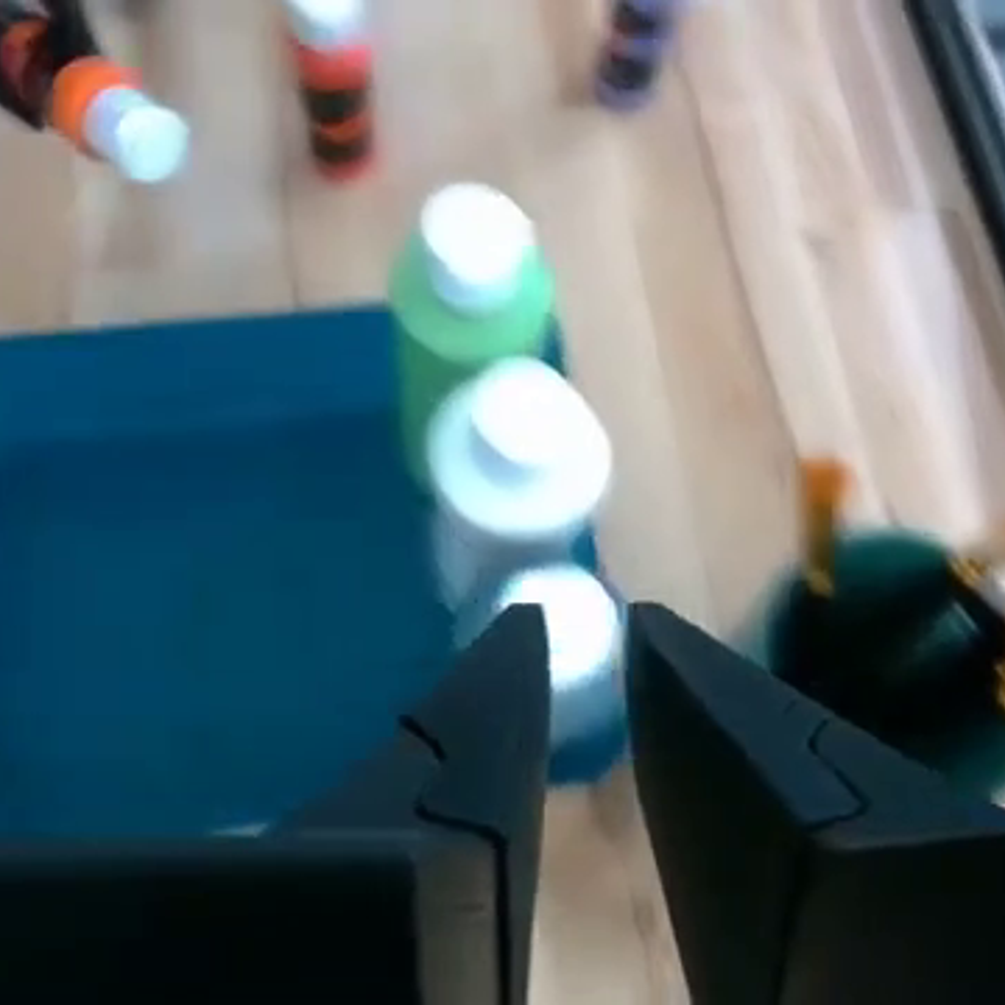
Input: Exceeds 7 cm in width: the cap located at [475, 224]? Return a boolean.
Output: false
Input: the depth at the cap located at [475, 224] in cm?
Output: approximately 24.7 cm
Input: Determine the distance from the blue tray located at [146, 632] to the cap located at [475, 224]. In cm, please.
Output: approximately 22.2 cm
